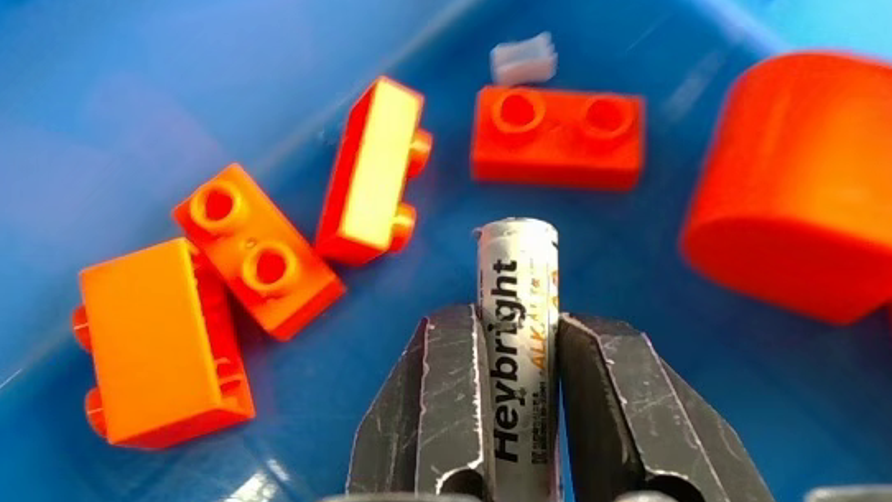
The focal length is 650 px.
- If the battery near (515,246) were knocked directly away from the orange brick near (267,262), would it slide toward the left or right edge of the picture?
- Right.
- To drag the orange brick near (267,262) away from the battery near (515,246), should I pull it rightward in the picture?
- No.
